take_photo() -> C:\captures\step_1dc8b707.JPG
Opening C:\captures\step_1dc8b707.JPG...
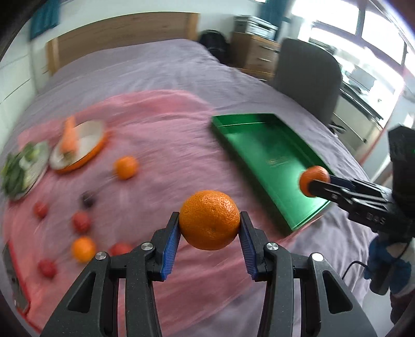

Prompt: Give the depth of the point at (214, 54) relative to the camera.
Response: About 1.273 metres.

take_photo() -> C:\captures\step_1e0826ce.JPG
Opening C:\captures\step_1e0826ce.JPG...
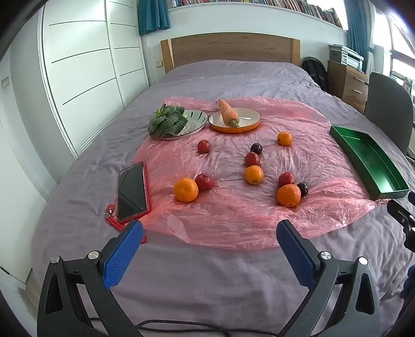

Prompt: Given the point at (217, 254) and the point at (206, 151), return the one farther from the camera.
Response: The point at (206, 151).

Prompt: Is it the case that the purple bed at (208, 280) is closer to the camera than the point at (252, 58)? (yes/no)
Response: Yes.

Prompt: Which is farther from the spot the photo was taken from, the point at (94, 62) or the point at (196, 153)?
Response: The point at (94, 62).

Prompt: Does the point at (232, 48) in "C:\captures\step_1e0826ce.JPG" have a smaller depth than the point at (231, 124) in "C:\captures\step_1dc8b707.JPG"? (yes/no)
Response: No.

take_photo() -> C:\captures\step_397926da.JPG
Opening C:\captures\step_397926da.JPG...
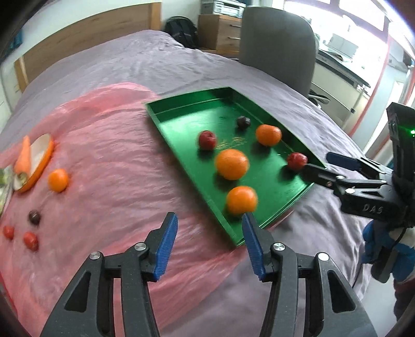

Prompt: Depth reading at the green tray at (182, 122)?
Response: About 0.300 metres.

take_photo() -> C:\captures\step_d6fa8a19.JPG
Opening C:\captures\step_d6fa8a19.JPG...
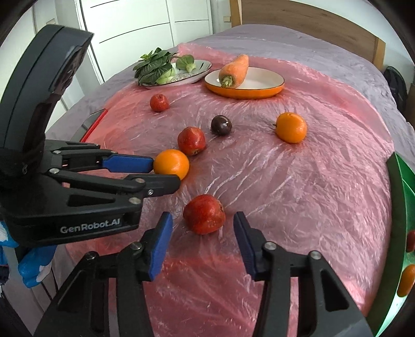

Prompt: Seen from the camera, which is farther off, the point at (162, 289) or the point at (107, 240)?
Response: The point at (107, 240).

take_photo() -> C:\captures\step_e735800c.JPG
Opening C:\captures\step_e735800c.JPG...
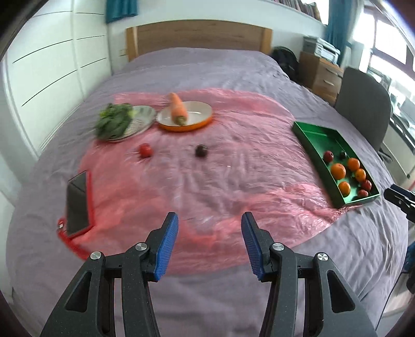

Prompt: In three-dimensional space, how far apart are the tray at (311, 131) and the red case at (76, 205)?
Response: About 0.693 metres.

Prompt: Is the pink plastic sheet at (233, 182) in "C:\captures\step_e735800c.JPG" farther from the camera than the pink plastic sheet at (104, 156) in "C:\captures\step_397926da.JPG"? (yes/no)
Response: Yes.

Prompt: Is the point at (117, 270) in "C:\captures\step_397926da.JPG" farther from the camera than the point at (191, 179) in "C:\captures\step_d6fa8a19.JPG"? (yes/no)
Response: No.

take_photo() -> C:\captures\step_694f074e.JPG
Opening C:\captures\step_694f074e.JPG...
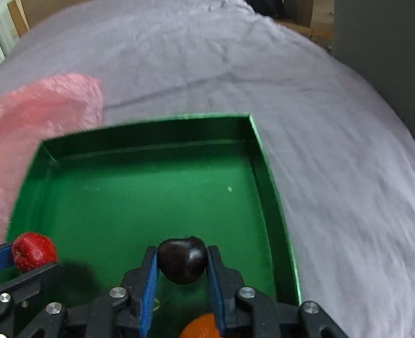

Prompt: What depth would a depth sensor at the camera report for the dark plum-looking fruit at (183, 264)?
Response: About 0.104 metres.

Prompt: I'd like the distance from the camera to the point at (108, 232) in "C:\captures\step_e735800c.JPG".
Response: About 0.215 metres.

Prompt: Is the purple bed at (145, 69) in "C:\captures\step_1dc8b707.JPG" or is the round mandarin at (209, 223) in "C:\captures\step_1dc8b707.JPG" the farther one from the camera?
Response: The purple bed.

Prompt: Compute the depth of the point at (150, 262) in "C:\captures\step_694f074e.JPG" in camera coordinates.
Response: About 0.097 metres.

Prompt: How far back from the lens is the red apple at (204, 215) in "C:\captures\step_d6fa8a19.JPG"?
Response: About 0.124 metres.

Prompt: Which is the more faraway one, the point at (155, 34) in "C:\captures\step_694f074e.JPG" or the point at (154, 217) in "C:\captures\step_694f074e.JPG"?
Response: The point at (155, 34) in "C:\captures\step_694f074e.JPG".

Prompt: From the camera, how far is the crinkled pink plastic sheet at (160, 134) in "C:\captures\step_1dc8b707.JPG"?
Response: About 0.327 metres.

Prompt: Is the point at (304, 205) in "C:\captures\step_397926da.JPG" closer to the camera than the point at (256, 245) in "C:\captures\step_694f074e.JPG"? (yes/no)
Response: No.

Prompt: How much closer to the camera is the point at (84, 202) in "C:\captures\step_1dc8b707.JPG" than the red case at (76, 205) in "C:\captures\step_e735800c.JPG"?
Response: 0.045 metres.

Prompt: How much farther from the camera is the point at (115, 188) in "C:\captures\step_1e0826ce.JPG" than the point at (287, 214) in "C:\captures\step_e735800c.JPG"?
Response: 0.090 metres.

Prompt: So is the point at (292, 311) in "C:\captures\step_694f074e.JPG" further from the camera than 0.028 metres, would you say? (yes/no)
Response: Yes.

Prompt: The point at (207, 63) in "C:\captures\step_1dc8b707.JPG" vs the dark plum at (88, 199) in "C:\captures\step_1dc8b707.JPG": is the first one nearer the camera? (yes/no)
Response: No.

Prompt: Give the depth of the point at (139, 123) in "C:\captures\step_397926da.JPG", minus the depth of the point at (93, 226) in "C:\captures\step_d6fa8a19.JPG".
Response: 0.214 metres.

